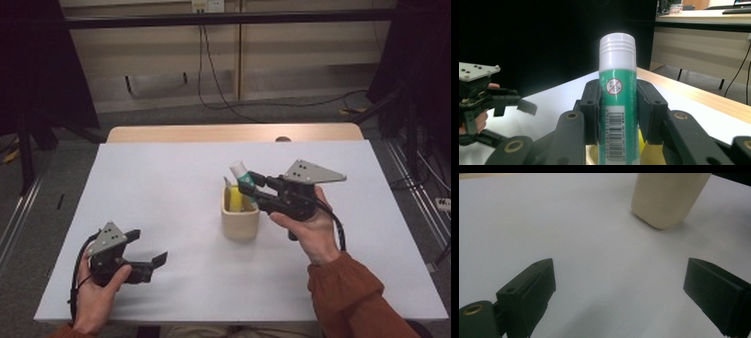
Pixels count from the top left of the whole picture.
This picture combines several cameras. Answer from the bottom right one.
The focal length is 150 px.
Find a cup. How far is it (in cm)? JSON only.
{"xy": [667, 198], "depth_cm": 19.9}
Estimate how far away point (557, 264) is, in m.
0.18
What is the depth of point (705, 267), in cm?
7.3
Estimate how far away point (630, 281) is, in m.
0.17
